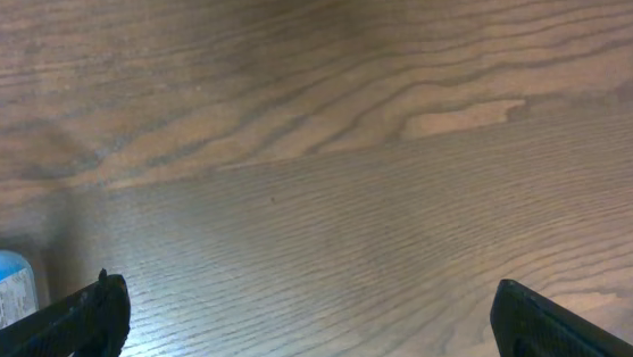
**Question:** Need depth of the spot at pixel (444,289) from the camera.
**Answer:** 30.6 cm

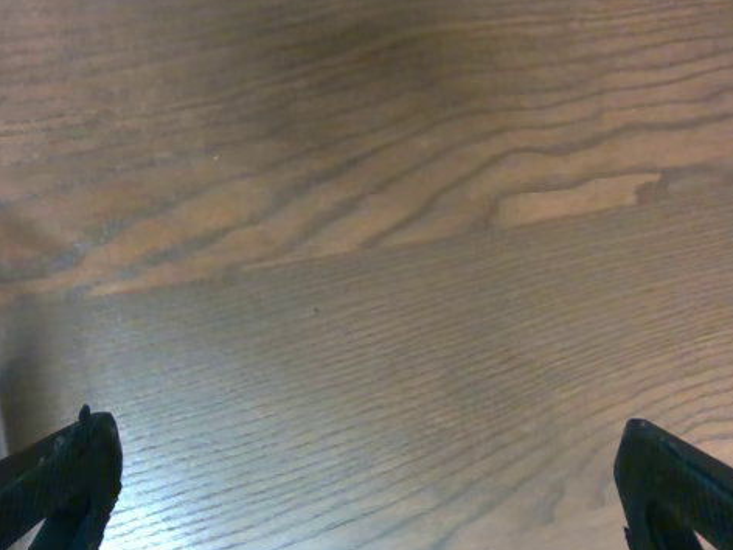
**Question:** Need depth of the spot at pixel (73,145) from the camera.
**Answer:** 25.0 cm

